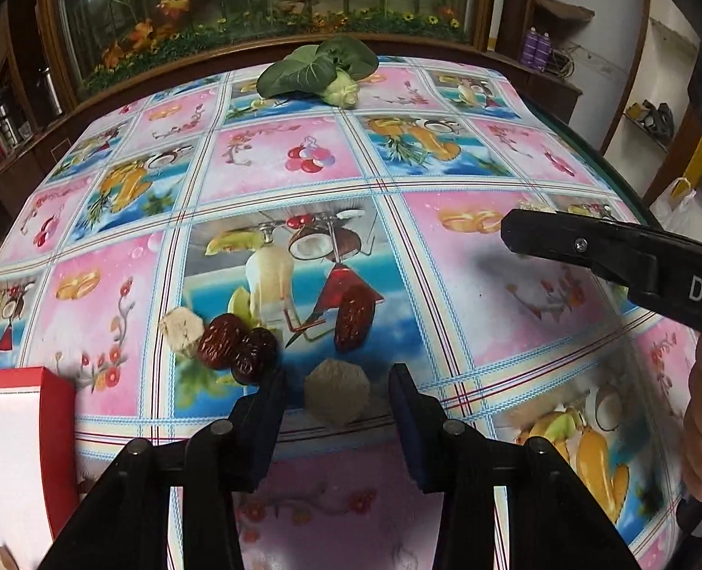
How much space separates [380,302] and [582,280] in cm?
15.5

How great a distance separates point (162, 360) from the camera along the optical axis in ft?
0.415

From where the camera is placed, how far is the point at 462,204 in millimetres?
200

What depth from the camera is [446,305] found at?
0.152 m

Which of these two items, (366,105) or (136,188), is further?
(366,105)

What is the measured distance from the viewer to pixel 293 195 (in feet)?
0.649

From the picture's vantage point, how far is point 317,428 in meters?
0.114

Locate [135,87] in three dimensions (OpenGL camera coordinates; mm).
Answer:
(-816, 777, -724)

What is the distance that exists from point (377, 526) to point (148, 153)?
1.233 ft

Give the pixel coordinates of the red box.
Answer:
(14,430)

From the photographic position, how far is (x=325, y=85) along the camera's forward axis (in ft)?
0.905

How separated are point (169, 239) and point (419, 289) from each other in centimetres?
16.3

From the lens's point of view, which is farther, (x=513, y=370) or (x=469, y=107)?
(x=469, y=107)

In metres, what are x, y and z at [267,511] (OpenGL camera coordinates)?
(-0.033, -0.092, -0.091)

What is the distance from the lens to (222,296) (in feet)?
0.492

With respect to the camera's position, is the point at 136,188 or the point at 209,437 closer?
the point at 209,437

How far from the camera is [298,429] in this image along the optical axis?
0.373 feet

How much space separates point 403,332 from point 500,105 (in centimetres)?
43.6
